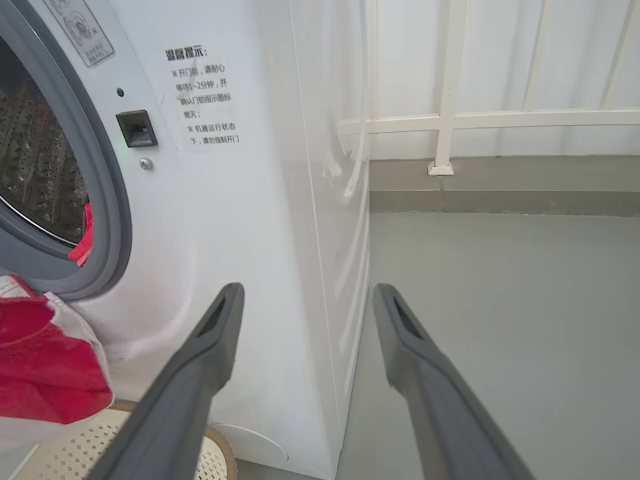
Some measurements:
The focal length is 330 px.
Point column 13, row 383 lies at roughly 22.2cm from the camera.
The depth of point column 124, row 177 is 21.2cm.
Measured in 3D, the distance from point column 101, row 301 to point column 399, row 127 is 86.9cm.
